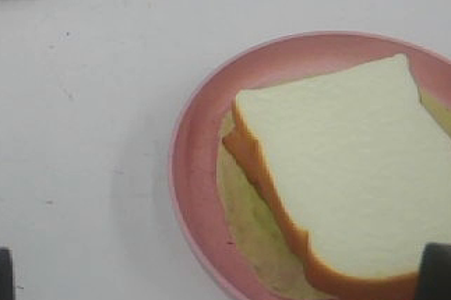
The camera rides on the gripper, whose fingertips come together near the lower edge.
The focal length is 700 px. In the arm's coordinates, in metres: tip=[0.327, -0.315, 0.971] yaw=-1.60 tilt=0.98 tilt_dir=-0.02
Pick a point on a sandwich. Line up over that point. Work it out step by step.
Sandwich: pixel (359, 177)
Spot straight below the gripper: below the picture
Offset right in the picture ≈ 0.077 m
Offset up in the picture ≈ 0.138 m
Picture right, in the arm's axes = (cos(yaw), sin(yaw)) = (cos(-1.60), sin(-1.60)) = (-0.029, -1.000)
Picture up, in the arm's axes = (-sin(yaw), cos(yaw)) = (1.000, -0.029)
Move = offset right × picture right + offset up × picture up = 0.077 × (-0.029, -1.000) + 0.138 × (1.000, -0.029) = (0.136, -0.081) m
Target = tip + move = (0.327, -0.315) + (0.136, -0.081) = (0.463, -0.396) m
Distance to move = √(0.136² + (-0.081)²) = 0.158 m
Lined up to begin with (within 0.02 m)? 0.158 ≥ 0.02, so no
